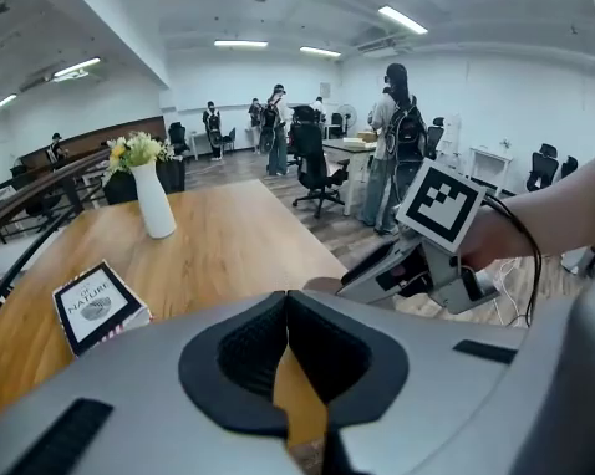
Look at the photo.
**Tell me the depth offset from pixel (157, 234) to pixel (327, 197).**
1.82 meters.

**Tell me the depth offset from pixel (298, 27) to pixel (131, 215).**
-2.22 meters.

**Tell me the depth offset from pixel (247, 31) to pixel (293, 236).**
-2.22 meters.

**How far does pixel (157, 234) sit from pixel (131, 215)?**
0.30 meters.

